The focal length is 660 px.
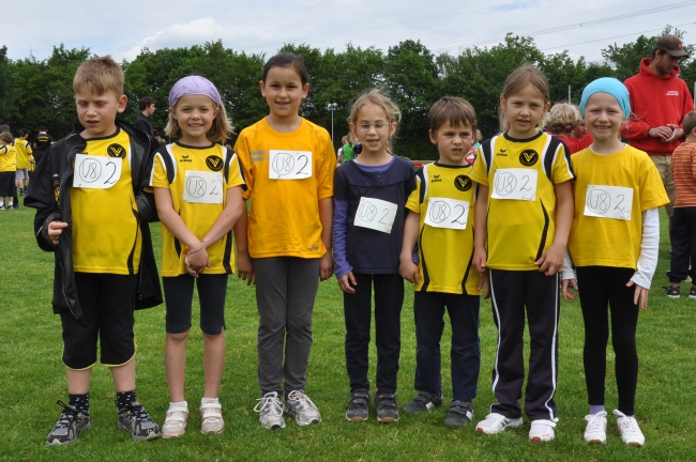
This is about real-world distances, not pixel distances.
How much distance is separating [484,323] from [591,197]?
2497mm

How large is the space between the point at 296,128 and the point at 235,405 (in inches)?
60.2

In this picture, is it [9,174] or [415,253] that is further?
[9,174]

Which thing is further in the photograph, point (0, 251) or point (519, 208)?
point (0, 251)

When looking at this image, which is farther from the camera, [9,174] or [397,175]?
[9,174]

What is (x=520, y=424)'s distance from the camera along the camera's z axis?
3213mm

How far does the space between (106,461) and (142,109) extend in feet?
28.7

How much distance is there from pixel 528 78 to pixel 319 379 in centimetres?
215

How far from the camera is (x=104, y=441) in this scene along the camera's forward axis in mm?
3031

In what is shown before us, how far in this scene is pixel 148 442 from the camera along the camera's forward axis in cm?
303

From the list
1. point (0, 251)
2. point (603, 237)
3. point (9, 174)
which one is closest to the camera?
point (603, 237)

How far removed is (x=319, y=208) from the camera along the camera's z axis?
338 centimetres

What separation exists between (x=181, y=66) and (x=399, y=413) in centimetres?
6028

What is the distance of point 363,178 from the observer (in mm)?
3344

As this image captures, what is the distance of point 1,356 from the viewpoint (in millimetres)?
4426

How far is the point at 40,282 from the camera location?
277 inches

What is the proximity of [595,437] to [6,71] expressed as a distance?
50681mm

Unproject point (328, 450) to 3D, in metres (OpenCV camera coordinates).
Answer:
(-0.09, 0.98, 2.95)

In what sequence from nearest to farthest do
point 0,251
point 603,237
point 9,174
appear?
point 603,237 → point 0,251 → point 9,174

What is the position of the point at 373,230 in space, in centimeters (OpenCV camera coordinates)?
(13, 0, 332)

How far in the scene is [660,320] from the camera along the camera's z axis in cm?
552

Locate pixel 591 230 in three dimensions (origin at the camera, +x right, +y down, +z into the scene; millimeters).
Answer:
(1123, -2, 3041)

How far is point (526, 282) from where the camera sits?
3.09 meters
